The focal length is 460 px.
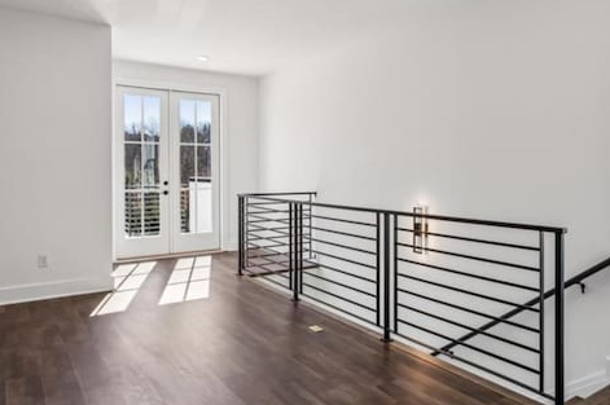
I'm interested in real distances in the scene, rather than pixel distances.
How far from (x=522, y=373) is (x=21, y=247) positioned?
449 cm

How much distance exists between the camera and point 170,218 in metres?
6.56

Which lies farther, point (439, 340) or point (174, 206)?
point (174, 206)

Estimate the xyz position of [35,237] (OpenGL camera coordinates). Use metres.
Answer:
(-2.50, -0.31, -4.40)

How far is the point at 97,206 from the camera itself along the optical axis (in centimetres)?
463

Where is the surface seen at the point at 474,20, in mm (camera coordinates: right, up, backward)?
(1459, 1570, -3759)

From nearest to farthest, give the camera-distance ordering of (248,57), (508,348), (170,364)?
(170,364) < (508,348) < (248,57)

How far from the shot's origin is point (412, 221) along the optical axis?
179 inches

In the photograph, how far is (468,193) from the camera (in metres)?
3.91

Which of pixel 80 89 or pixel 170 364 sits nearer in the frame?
pixel 170 364

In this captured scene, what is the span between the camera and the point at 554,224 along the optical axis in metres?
3.25

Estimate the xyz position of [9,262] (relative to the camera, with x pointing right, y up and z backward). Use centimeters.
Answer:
(-267, -53, -431)

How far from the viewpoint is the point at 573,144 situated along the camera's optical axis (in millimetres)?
3123

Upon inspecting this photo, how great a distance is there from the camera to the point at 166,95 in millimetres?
6440

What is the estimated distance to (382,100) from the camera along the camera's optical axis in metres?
4.81

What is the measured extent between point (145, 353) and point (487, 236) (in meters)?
2.73

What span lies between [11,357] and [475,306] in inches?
137

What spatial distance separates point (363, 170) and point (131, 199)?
128 inches

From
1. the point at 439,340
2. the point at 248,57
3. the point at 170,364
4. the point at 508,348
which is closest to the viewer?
the point at 170,364

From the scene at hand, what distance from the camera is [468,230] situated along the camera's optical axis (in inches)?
154

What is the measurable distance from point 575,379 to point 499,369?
71 centimetres

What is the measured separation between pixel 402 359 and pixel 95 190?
3351mm

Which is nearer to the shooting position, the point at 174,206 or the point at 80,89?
the point at 80,89
